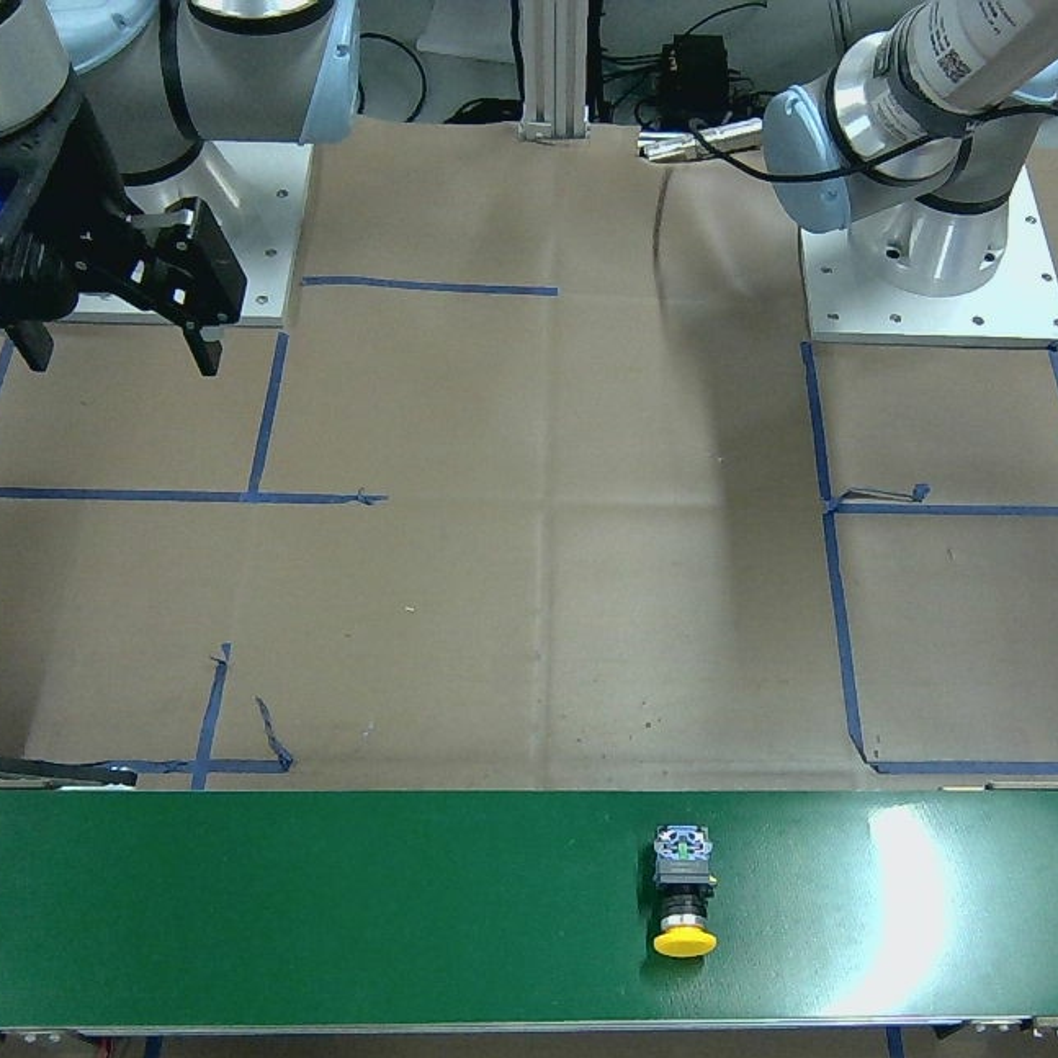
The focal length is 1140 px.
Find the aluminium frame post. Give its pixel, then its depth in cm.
(555, 33), 108.8 cm
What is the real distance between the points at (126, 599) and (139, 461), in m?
0.137
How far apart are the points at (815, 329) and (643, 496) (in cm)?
25.3
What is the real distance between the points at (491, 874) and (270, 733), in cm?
22.8
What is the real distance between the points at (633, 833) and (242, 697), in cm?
32.8
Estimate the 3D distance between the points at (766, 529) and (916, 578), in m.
0.132
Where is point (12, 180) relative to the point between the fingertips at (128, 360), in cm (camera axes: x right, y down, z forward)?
1.9, -4.3, -15.1
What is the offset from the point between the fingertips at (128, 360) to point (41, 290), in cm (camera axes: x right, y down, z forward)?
4.0, 0.7, -16.7
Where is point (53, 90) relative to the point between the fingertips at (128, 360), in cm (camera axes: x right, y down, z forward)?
4.2, -7.5, -16.2
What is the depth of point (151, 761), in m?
0.844
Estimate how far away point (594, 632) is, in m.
0.912
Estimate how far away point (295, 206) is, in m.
1.123
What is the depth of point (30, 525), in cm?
94.0
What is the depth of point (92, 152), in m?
0.490
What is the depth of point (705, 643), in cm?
91.2
